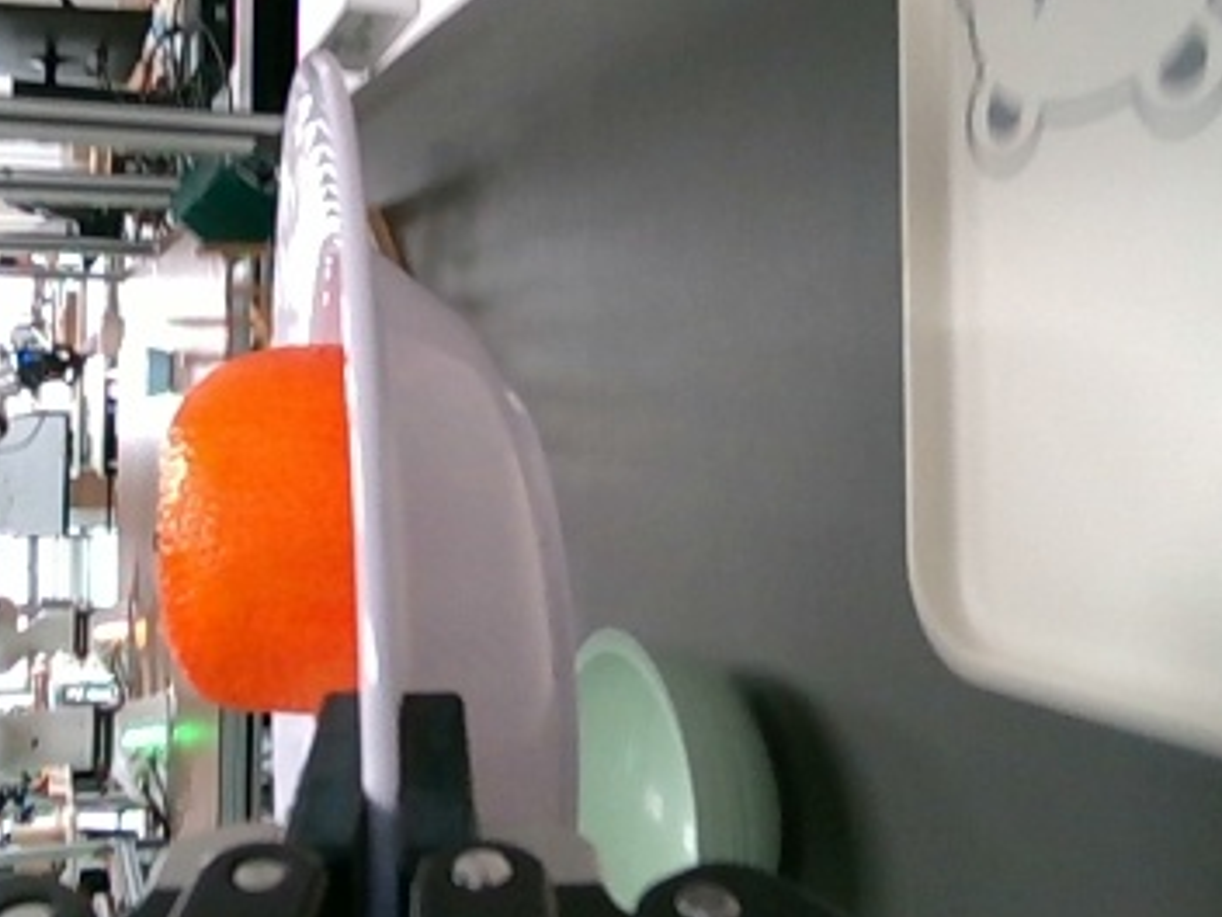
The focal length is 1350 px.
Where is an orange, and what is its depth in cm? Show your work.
Position in the image: (251, 505)
Opposite edges: (247, 356), (261, 710)
Size in pixels = sqrt((261 - 247)^2 + (710 - 356)^2) = 354 px
Real size ≈ 5.7 cm
Distance from the camera = focal length * real size / size in pixels = 1350 * 5.7 / 354 = 21.7 cm
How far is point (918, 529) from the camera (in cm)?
42.9
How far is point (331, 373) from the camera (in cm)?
21.5
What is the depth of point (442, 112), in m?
0.972
